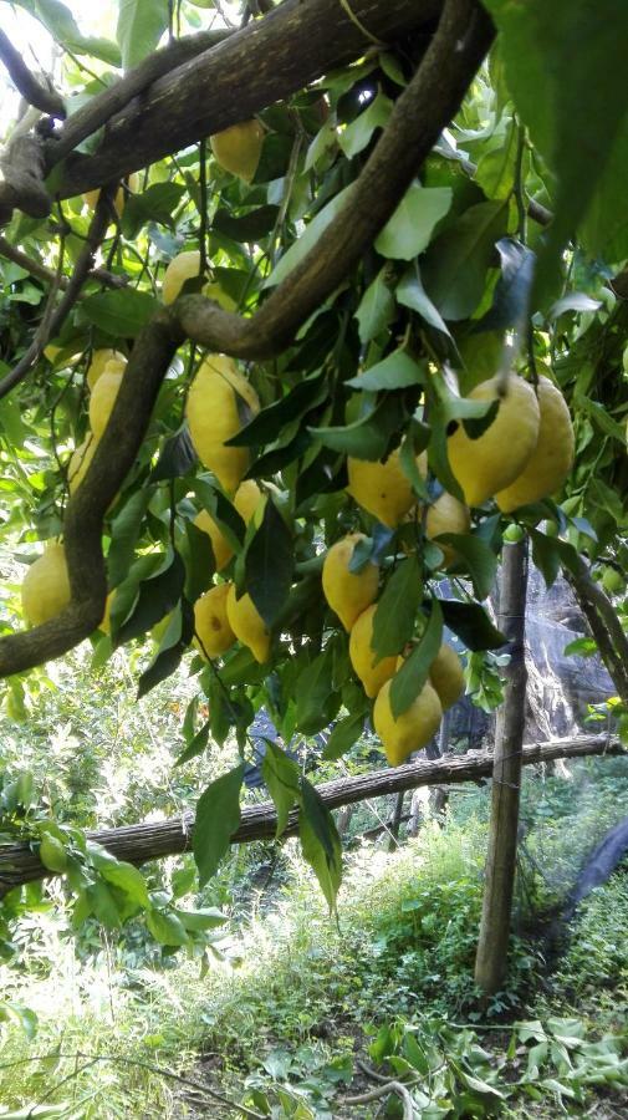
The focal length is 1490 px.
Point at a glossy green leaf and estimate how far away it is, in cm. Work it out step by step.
Pixel: (217, 821)
Edge pixels: (200, 885), (240, 763)
Apparent size = √((240 − 200)² + (885 − 763)²) = 128 px
True size ≈ 10.4 cm
Distance from the camera = focal length × true size / apparent size = 1490 × 10.4 / 128 = 121.1 cm
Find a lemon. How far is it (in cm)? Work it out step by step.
Pixel: (220, 417)
Edge pixels: (217, 354), (228, 493)
Apparent size = √((228 − 217)² + (493 − 354)²) = 139 px
True size ≈ 9.6 cm
Distance from the camera = focal length × true size / apparent size = 1490 × 9.6 / 139 = 102.9 cm
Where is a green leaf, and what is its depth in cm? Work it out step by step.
Pixel: (320, 841)
Edge pixels: (305, 778), (335, 909)
Apparent size = √((335 − 305)² + (909 − 778)²) = 134 px
True size ≈ 11.6 cm
Distance from the camera = focal length × true size / apparent size = 1490 × 11.6 / 134 = 129.0 cm
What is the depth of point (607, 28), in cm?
52.5
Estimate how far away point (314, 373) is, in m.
0.956
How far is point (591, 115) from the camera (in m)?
0.517
